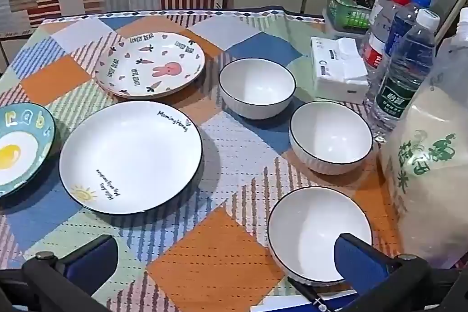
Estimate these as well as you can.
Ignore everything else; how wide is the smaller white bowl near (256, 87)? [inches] ~4.6 in
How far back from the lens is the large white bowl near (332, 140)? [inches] ~18.8 in
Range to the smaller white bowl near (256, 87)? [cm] ~54.5 cm
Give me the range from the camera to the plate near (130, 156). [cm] ~47.0 cm
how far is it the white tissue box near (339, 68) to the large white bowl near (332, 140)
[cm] ~15.0 cm
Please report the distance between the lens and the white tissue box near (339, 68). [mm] ~544 mm
